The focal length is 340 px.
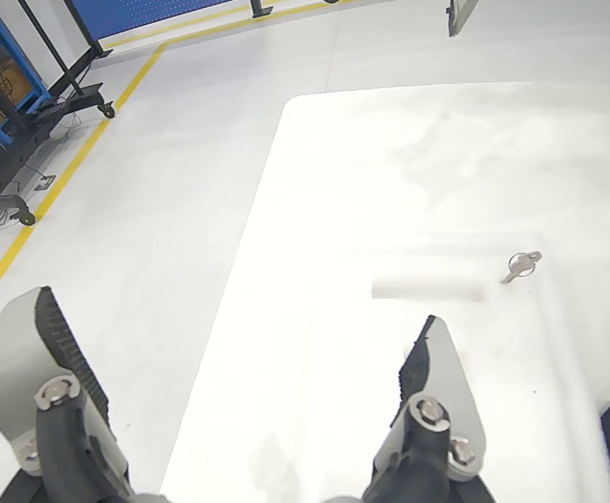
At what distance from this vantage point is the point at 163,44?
294.0 centimetres

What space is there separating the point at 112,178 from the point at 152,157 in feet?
0.790

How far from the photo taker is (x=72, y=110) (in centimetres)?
210.1

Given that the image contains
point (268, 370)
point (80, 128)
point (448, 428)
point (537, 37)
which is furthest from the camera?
point (80, 128)

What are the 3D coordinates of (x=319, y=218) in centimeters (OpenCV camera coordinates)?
(1.7, -4.0, 45.1)

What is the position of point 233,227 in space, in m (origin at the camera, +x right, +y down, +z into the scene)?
(-0.282, -0.094, 1.353)

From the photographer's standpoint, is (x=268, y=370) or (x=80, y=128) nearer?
(x=268, y=370)

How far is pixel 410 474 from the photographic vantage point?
7.0cm

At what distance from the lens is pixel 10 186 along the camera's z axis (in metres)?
1.933

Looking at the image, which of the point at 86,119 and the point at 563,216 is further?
the point at 86,119

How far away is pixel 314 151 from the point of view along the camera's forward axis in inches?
21.52

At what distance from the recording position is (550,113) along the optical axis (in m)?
0.542

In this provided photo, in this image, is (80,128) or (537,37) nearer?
(537,37)

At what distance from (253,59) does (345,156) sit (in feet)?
7.097

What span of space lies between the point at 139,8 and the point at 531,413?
3.743 metres

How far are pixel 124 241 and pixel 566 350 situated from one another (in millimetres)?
1499

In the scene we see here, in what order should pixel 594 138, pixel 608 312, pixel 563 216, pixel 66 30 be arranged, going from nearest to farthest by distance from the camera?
pixel 608 312, pixel 563 216, pixel 594 138, pixel 66 30

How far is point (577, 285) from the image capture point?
0.363 meters

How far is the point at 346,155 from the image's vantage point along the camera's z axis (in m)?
0.531

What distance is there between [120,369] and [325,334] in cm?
97.3

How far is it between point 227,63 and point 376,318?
2.504m

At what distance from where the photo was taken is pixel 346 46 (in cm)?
220.1

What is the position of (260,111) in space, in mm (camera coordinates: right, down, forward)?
(-235, -736, 1900)
